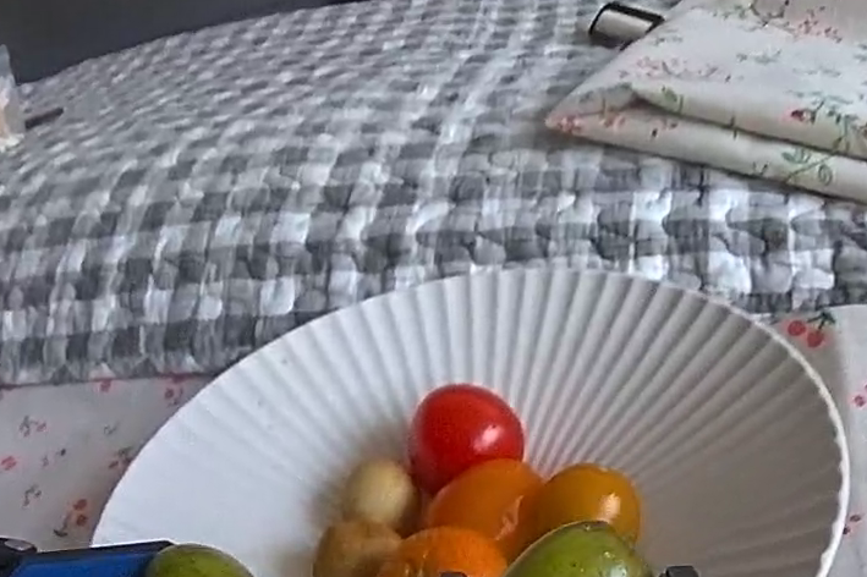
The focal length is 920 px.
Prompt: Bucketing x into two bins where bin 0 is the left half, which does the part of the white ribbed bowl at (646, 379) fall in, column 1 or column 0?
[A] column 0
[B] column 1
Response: B

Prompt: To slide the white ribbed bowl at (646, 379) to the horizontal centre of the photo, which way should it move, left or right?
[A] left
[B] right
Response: A

